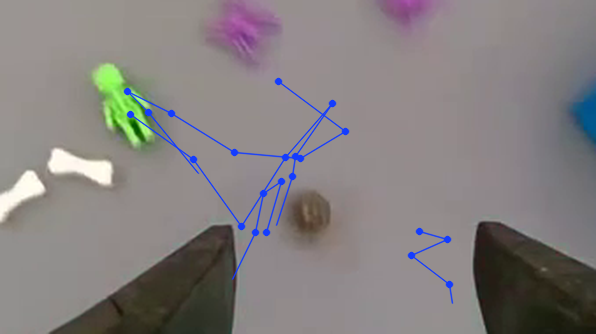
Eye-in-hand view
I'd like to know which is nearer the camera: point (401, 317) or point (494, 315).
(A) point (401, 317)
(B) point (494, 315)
(B) point (494, 315)
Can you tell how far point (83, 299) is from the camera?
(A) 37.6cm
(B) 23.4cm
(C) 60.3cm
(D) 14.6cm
(B) 23.4cm
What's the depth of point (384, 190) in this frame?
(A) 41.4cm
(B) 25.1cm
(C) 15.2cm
(B) 25.1cm
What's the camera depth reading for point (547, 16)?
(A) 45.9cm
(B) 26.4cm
(B) 26.4cm
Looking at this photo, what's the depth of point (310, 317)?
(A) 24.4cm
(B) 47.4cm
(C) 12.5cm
(A) 24.4cm
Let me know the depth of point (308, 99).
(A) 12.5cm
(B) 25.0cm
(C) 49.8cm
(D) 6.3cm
(B) 25.0cm
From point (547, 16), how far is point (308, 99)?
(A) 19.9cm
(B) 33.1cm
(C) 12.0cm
(C) 12.0cm
